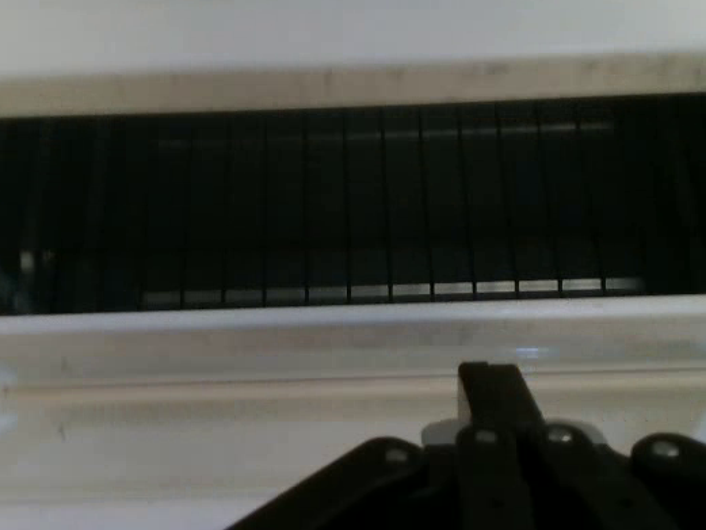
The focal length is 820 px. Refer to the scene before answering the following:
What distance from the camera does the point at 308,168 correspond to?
0.519 metres

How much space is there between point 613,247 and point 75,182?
0.329 meters

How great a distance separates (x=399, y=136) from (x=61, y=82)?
1.083 ft

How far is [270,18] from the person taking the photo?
0.213m

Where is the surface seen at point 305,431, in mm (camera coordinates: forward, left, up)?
(439, 25, -90)

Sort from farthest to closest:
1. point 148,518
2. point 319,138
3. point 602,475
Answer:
point 319,138 > point 148,518 > point 602,475

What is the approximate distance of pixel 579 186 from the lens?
50.0 cm

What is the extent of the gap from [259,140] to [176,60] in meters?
0.321

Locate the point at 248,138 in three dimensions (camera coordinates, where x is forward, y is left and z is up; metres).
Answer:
(0.530, 0.067, 0.082)

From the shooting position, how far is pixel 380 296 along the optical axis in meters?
0.488

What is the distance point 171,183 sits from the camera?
52.1 cm

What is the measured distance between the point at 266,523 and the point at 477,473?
0.103 feet

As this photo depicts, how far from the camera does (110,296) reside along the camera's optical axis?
0.496 m

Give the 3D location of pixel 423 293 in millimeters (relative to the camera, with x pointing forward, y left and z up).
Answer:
(488, -42, -17)

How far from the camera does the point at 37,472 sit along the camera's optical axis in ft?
1.422

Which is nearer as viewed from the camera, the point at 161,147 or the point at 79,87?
the point at 79,87

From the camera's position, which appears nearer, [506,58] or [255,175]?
[506,58]

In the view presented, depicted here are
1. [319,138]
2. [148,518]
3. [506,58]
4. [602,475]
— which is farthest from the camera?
[319,138]

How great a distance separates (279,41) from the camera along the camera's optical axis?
0.211m

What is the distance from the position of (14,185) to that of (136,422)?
15.7 centimetres

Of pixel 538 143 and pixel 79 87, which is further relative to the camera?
pixel 538 143

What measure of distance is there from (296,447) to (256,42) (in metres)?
0.273

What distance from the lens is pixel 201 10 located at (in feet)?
0.704
